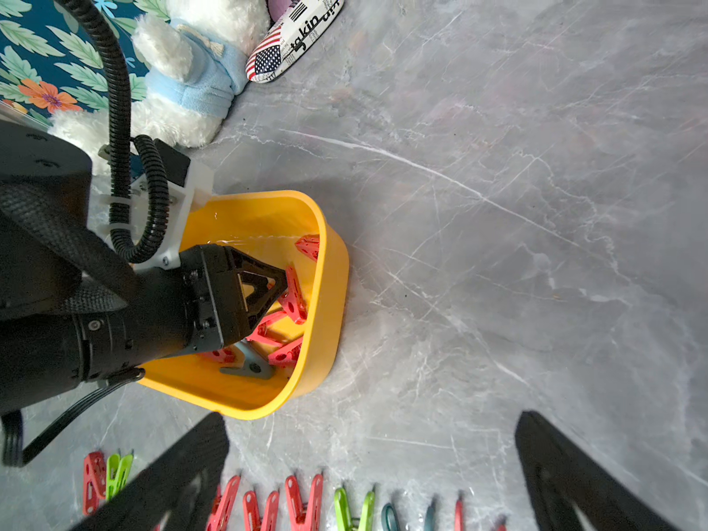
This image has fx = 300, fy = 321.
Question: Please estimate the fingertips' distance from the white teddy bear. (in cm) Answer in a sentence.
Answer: Measured from the fingertips, the white teddy bear is 41.2 centimetres away.

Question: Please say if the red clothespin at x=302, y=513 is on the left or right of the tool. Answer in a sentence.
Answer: For alignment with the red clothespin at x=302, y=513, the direction of travel is left.

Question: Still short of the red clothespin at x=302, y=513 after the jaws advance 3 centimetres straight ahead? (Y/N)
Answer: Y

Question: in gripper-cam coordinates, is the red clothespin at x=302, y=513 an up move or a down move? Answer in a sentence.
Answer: For pointing at the red clothespin at x=302, y=513, the required shift in the wrist image is down.

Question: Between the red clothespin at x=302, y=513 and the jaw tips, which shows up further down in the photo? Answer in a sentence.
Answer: In the photo, the red clothespin at x=302, y=513 appears further down.

